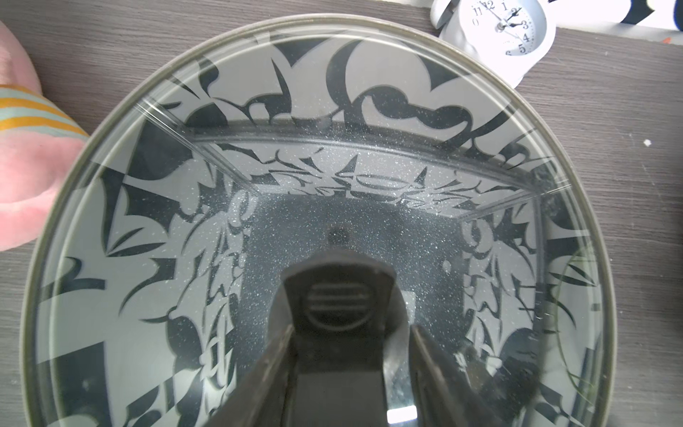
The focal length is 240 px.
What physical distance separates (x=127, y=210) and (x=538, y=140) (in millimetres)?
250

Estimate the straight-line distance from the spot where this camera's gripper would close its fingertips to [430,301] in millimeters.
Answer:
145

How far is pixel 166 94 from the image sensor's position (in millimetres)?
132

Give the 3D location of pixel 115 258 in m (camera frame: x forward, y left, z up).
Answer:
(0.147, 0.144, -0.030)

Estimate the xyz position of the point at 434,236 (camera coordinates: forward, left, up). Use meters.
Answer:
(0.218, -0.079, -0.027)

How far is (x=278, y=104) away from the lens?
155mm

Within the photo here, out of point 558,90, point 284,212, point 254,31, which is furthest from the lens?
point 558,90

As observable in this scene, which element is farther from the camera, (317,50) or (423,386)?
(317,50)

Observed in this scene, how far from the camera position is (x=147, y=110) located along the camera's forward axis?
132 mm

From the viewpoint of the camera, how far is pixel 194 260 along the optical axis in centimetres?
19.5

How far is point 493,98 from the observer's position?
136mm

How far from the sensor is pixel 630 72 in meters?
0.254

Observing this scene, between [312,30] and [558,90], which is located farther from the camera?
[558,90]

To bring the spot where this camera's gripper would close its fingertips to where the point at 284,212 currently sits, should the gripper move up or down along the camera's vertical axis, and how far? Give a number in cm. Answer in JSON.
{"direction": "up", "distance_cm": 4.5}

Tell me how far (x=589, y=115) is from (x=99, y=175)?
0.407 m

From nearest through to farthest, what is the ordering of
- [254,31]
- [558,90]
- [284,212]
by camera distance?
[254,31], [284,212], [558,90]

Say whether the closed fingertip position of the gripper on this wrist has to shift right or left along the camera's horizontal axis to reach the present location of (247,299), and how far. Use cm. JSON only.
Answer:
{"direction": "left", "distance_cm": 8.7}

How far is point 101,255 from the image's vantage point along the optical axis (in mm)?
140

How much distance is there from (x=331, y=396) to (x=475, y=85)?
0.507ft

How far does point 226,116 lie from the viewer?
0.153 meters

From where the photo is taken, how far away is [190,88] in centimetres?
13.6

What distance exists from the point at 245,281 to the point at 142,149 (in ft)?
0.386

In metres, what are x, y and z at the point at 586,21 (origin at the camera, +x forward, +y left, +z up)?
(0.257, -0.259, 0.187)

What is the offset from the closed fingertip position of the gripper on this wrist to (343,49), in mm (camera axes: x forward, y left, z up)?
(40, 3, 133)

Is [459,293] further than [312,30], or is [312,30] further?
[459,293]

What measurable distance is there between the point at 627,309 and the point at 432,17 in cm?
32.3

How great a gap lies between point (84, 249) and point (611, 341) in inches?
11.51
